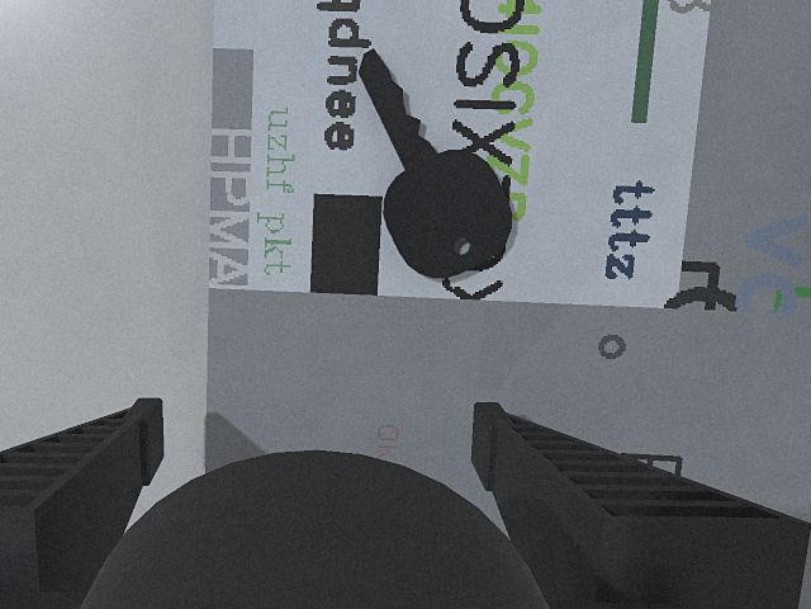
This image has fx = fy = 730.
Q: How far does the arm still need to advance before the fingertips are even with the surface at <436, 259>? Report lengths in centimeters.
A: 1.3 cm.
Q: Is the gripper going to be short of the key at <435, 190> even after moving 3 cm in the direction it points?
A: Nope.
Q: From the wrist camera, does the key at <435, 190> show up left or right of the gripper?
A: Right.
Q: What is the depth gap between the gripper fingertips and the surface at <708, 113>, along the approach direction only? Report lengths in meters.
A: 0.016 m.
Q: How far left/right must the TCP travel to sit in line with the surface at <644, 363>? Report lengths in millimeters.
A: 78 mm right.
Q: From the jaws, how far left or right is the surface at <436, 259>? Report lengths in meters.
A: 0.028 m right.
